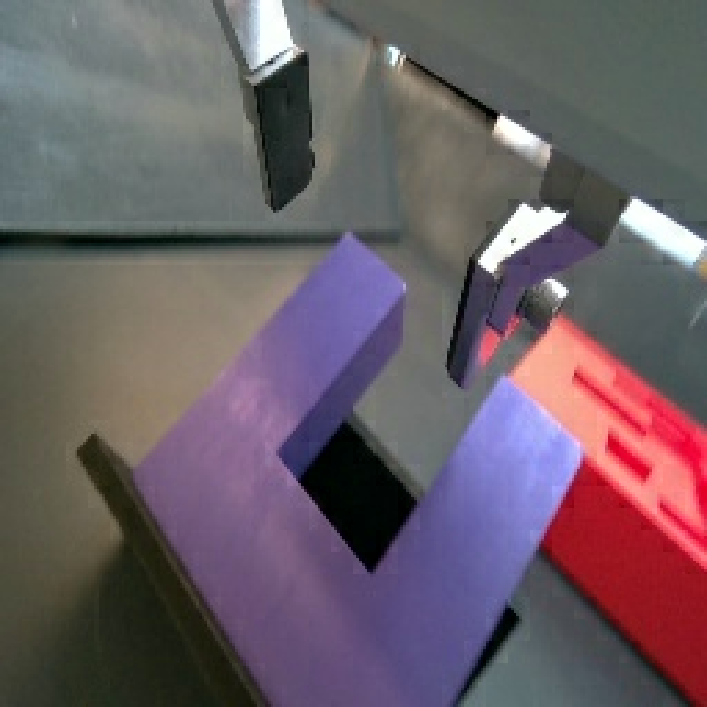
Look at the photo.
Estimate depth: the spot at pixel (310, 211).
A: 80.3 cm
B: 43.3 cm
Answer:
B
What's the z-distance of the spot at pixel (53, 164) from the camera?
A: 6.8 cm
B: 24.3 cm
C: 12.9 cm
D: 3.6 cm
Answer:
B
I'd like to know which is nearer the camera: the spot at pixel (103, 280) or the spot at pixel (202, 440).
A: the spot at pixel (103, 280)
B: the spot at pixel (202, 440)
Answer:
B
